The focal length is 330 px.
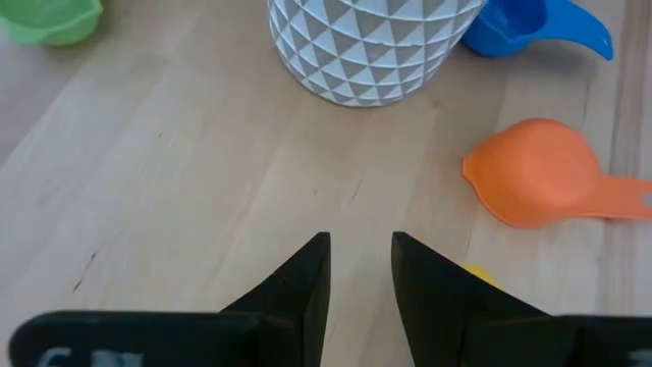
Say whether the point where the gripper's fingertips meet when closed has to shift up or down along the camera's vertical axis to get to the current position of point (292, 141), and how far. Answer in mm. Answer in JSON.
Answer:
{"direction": "up", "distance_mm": 50}

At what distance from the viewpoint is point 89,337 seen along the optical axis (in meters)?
0.04

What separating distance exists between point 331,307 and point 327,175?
81mm

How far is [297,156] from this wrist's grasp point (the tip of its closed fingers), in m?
0.12

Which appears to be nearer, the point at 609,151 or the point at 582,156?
the point at 582,156

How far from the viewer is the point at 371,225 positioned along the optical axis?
21.1cm

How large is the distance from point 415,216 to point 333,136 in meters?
0.08

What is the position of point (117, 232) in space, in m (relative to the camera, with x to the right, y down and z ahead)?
(-0.121, 0.026, 0.187)

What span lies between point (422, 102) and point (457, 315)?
20.8 cm

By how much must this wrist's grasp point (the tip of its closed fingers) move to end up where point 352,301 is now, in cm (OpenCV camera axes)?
(0.4, 4.8, 8.5)

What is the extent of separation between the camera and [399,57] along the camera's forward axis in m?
0.18

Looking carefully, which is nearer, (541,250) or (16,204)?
(16,204)

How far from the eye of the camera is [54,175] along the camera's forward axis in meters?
0.19

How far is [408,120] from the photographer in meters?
0.24

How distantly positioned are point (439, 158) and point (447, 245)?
61mm

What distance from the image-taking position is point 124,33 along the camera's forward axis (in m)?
0.23

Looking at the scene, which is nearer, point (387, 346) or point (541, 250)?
point (387, 346)

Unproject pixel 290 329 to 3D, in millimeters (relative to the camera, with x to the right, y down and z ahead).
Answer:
(-6, 21, 49)

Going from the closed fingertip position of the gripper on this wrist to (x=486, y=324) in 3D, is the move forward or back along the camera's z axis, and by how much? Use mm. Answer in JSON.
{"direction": "back", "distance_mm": 56}

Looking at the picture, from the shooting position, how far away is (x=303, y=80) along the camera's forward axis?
219 millimetres

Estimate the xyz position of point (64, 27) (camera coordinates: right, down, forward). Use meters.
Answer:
(-0.160, -0.097, 0.197)

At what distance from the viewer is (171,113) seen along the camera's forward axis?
21.3 cm

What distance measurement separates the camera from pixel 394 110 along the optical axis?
0.784 ft

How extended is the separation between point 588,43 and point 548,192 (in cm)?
13.6

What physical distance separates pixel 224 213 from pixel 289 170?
0.159 feet

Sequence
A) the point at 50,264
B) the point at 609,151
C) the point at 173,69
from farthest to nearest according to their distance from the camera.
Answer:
the point at 609,151
the point at 173,69
the point at 50,264

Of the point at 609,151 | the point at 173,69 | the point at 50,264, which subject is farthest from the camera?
the point at 609,151
